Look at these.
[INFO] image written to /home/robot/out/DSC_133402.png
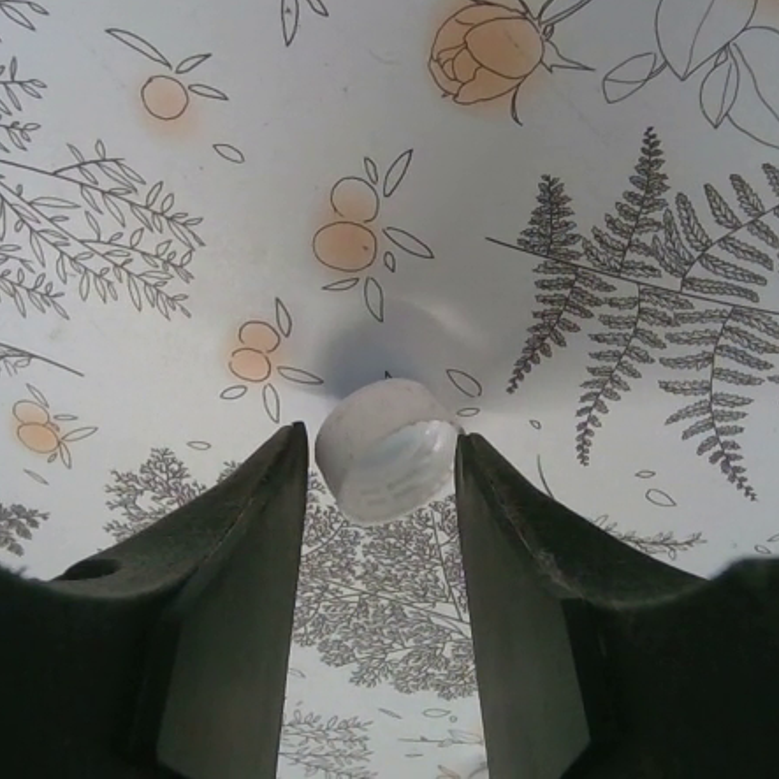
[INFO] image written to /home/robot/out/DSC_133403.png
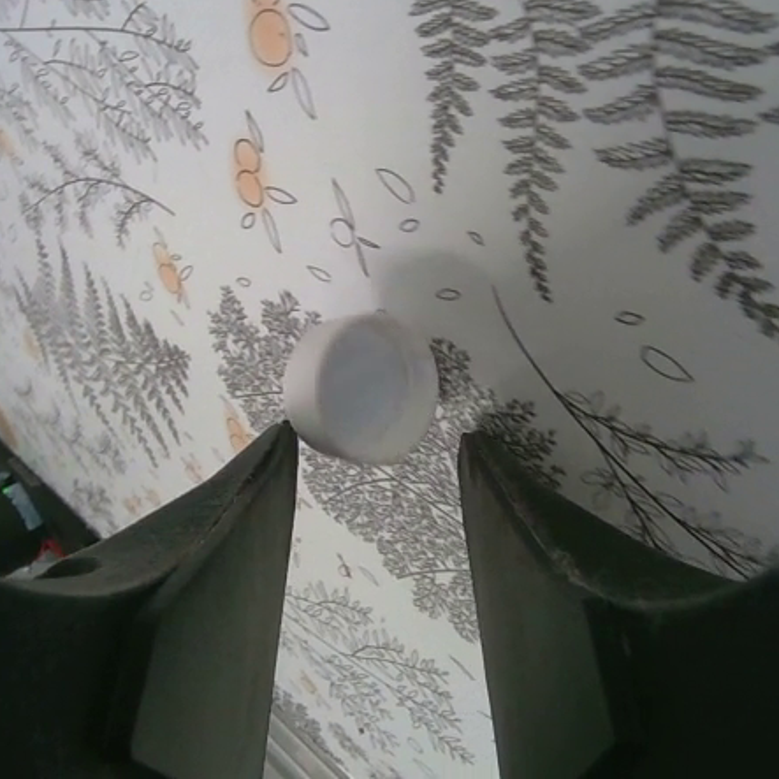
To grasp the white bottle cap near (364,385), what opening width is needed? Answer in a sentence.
The span of the white bottle cap near (364,385) from edge to edge is 32 mm.

